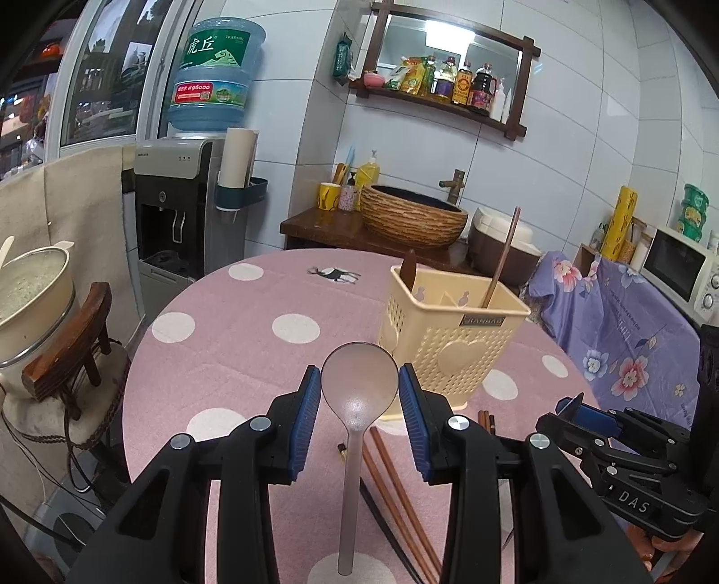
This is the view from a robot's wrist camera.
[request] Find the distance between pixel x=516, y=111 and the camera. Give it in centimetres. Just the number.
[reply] 82.1
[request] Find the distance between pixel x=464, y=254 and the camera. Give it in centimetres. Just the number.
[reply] 92.0
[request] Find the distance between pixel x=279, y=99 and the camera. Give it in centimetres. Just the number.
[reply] 68.6
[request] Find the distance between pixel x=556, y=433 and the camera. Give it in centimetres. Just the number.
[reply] 12.7
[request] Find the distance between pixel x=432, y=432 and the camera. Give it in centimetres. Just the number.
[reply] 7.6
